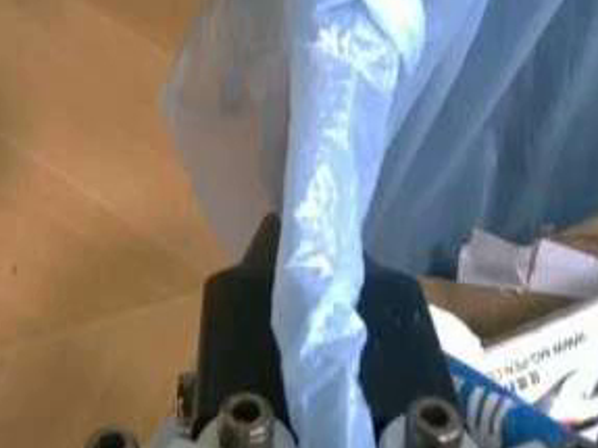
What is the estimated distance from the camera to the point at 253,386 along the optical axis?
0.11 m

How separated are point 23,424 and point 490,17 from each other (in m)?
0.39

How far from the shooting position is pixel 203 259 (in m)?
0.54

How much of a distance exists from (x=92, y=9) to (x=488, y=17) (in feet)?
1.75

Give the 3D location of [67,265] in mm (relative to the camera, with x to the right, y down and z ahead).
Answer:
(-182, 24, 519)

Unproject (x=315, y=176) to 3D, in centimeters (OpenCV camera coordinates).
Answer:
(0.2, -0.5, 10.4)

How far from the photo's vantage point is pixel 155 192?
1.846 ft

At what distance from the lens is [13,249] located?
1.700 ft

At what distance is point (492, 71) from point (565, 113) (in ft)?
0.09

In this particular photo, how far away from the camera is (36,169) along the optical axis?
0.56 metres

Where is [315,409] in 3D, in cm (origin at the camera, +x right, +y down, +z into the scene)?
(0.2, 2.0, 9.8)

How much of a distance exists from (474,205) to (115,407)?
0.33 metres

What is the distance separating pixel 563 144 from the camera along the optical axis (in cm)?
21.3

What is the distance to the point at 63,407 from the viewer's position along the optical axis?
1.533 ft

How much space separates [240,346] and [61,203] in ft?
1.54

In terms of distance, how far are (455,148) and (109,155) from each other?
42.4cm

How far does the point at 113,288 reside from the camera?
1.692 feet

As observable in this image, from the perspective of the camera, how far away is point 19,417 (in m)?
0.46
